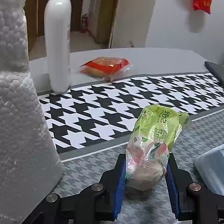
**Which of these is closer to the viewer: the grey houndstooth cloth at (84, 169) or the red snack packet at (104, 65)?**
grey houndstooth cloth

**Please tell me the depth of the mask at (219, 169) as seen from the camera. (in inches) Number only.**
4.4

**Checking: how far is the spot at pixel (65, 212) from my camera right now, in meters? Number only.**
0.066

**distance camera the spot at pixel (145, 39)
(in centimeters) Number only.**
121.8

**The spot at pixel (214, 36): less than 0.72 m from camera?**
no

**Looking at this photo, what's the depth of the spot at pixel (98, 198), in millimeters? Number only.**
74

